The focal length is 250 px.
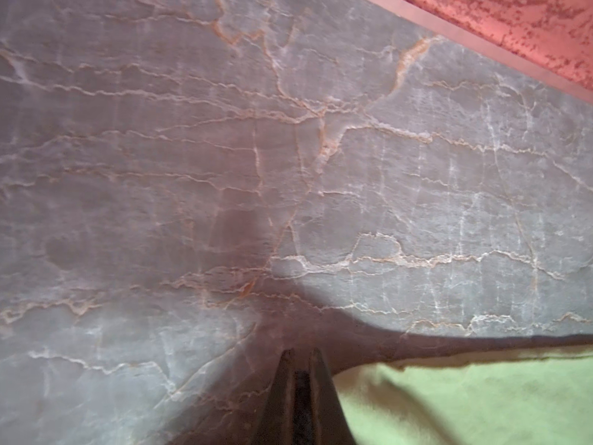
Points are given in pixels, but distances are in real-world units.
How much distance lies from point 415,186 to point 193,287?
134 millimetres

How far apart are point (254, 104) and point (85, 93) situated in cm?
7.4

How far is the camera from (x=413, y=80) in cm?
15.2

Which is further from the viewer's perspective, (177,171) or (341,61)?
(341,61)

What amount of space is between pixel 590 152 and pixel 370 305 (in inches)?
8.38

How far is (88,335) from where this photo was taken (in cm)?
11.0

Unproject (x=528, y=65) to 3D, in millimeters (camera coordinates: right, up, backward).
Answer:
(167, 105, -175)

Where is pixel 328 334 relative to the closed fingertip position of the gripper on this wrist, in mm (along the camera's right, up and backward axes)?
(16, -6, -41)

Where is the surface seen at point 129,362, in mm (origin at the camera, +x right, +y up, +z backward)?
(-74, -58, -113)

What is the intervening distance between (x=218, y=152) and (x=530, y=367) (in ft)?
0.766

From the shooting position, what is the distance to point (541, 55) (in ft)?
0.623

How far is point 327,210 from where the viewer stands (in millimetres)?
137

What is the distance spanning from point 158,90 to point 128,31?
1.09 inches

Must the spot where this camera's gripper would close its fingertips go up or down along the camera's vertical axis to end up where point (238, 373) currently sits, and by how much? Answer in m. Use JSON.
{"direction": "down", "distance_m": 0.019}

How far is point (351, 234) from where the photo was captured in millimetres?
140

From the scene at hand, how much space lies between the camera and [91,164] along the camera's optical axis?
0.367 ft

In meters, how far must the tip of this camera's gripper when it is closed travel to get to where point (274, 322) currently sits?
0.037

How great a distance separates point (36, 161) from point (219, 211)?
0.076 m

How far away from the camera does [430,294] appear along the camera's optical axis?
0.495 ft

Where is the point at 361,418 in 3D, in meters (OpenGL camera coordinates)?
(0.033, -0.093, -0.127)

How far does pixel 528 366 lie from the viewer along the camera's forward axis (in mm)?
163

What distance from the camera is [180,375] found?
118 mm

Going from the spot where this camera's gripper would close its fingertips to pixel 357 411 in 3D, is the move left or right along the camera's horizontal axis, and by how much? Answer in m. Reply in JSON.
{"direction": "right", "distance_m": 0.030}

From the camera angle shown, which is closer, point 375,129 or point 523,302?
point 375,129

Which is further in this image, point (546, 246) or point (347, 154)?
point (546, 246)
